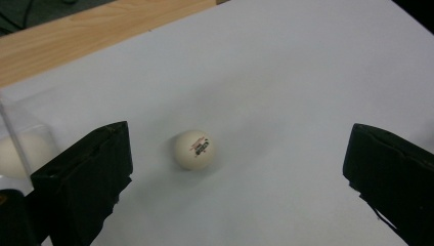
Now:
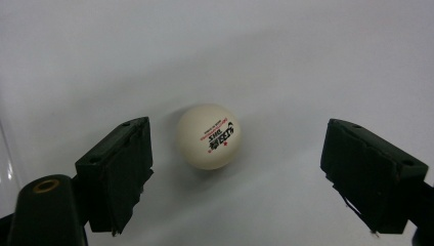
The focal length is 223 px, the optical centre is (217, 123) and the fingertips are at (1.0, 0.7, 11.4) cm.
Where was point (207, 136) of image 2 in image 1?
[194, 148]
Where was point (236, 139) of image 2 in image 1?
[211, 148]
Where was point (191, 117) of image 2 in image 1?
[183, 138]
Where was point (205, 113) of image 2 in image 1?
[191, 135]
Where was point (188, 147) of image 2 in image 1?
[182, 155]
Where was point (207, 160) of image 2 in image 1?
[194, 162]
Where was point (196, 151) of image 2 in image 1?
[186, 157]
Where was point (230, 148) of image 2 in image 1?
[208, 154]
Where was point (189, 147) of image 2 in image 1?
[182, 155]
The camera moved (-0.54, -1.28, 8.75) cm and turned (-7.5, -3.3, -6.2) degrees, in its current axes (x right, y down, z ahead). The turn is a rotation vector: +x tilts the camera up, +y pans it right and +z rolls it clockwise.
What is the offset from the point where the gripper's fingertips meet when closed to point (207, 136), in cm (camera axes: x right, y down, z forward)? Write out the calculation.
Match in image 1: (194, 148)
Lens distortion: small
With the camera's turn undone = (194, 148) rotated by (7.5, 3.3, 6.2) degrees = (206, 117)
Shift in y = 117 − 136 = -19 px
Pixels from centre = 117 − 123 = -6 px
Depth = (focal length × move down − pixels from centre × move ahead) ÷ shift = (223 × (-1.28) − (-6) × 8.75) ÷ (-19) = (-285.44 − (-52.5)) ÷ (-19) = -232.94 ÷ (-19) = 12.3 cm
Right of the camera = (x − centre x) × depth ÷ focal length = (207 − 217) × 12.3 ÷ 223 = -0.6 cm
Down from the camera = (y − centre y) × depth ÷ focal length = (136 − 123) × 12.3 ÷ 223 = 0.7 cm
From the fingertips = (right, down, depth) − fingertips = (-0.6, 0.7, 12.3) − (1.0, 0.7, 11.4) = (-1.6, 0.0, 0.9) cm
Between the fingers? maybe
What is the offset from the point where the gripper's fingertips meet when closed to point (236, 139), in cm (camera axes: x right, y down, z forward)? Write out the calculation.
Match in image 1: (211, 148)
Lens distortion: small
With the camera's turn undone = (211, 148) rotated by (7.5, 3.3, 6.2) degrees = (223, 119)
Shift in y = 119 − 139 = -20 px
Pixels from centre = 119 − 123 = -4 px
Depth = (focal length × move down − pixels from centre × move ahead) ÷ shift = (223 × (-1.28) − (-4) × 8.75) ÷ (-20) = (-285.44 − (-35)) ÷ (-20) = -250.44 ÷ (-20) = 12.5 cm
Right of the camera = (x − centre x) × depth ÷ focal length = (236 − 217) × 12.5 ÷ 223 = 1.1 cm
Down from the camera = (y − centre y) × depth ÷ focal length = (139 − 123) × 12.5 ÷ 223 = 0.9 cm
From the fingertips = (right, down, depth) − fingertips = (1.1, 0.9, 12.5) − (1.0, 0.7, 11.4) = (0.1, 0.2, 1.1) cm
Between the fingers? maybe
